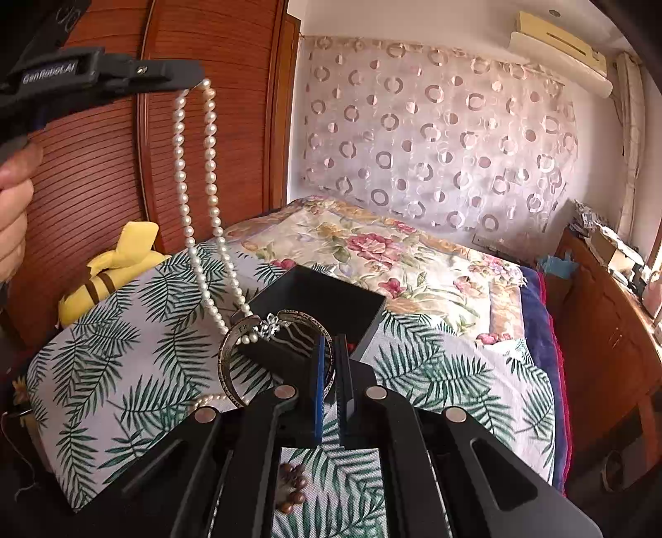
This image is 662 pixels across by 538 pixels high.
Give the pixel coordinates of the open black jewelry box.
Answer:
(327, 298)

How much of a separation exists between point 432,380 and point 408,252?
937mm

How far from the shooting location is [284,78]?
158.7cm

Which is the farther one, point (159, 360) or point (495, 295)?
point (495, 295)

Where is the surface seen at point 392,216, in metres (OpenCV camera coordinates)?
(0.528, -0.526, 2.055)

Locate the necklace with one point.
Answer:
[211,165]

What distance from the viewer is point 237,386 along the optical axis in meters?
0.241

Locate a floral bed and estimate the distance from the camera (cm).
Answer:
[372,244], 115.7 cm

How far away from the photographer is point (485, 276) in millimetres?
1025

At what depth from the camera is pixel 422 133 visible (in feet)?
5.255

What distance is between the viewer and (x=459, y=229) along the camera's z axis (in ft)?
6.020

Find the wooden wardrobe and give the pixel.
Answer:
(103, 165)

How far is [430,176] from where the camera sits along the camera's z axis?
174.5cm

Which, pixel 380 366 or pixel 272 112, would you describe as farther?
pixel 272 112

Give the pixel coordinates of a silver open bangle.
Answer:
[232,356]

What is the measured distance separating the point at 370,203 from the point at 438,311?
4.918 feet

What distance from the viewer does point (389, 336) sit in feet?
1.047

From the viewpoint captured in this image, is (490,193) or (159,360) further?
(490,193)

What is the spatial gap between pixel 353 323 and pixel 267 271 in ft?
0.597

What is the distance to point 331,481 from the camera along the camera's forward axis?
0.168 m

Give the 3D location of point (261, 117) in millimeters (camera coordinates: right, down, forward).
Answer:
(-345, -818, 1066)

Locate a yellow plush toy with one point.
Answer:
[111, 265]

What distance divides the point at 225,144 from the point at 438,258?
111.5 cm
